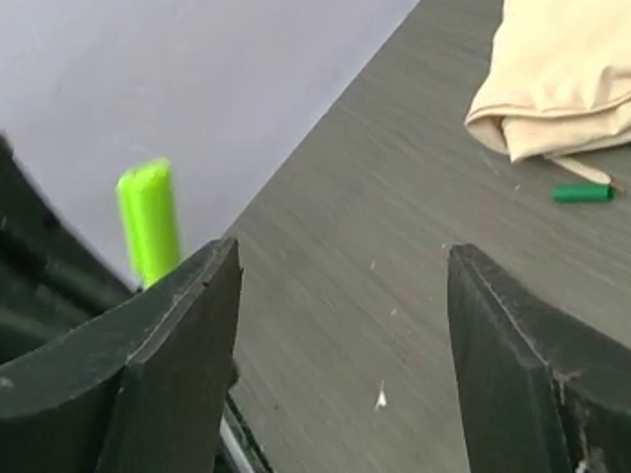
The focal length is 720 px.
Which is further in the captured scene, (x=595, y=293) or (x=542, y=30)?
(x=542, y=30)

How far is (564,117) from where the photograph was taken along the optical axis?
494mm

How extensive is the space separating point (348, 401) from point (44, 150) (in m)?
0.410

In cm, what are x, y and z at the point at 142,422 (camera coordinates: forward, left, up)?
(8.4, 2.0, -2.1)

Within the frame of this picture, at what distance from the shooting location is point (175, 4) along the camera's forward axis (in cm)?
72.6

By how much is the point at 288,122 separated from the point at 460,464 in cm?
48.9

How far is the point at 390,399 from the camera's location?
0.524 meters

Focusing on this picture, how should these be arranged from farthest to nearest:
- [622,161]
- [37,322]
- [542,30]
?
[542,30]
[622,161]
[37,322]

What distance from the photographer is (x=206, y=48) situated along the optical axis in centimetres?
76.0

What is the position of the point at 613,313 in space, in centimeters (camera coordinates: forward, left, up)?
(44.0, -18.5, -4.8)

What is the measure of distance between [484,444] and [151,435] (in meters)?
0.050

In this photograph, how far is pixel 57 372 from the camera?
0.081 metres

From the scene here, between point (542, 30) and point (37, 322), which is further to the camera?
point (542, 30)

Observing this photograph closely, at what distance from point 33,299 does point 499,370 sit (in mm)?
169

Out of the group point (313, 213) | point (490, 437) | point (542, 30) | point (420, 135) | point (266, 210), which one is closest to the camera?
point (490, 437)

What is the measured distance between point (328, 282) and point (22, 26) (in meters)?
0.377

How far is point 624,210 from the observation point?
0.470 m

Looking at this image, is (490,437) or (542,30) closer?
(490,437)

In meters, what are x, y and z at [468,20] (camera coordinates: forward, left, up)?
(0.691, -0.153, 0.215)

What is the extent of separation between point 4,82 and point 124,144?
13.3 centimetres

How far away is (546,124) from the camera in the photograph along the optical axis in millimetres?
501

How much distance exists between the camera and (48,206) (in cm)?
25.1

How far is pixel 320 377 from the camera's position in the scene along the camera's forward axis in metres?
0.581
